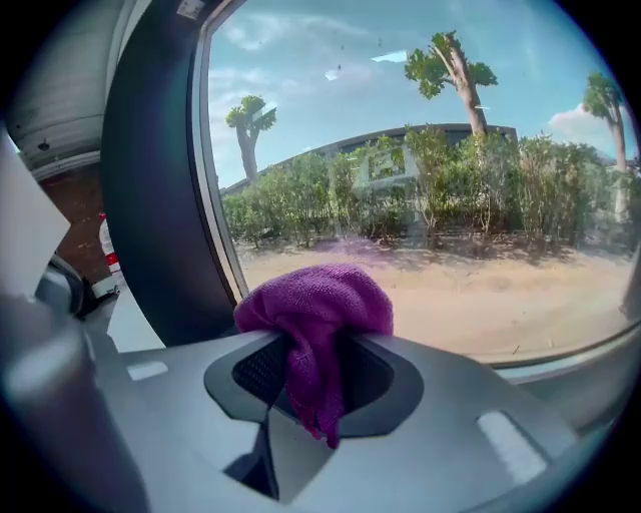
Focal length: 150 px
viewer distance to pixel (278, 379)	77 millimeters
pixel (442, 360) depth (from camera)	43 millimeters
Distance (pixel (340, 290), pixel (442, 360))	60 millimeters
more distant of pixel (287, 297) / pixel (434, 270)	Pixel (434, 270)
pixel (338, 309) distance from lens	84 millimeters
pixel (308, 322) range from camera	86 millimeters
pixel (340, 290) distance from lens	85 millimeters
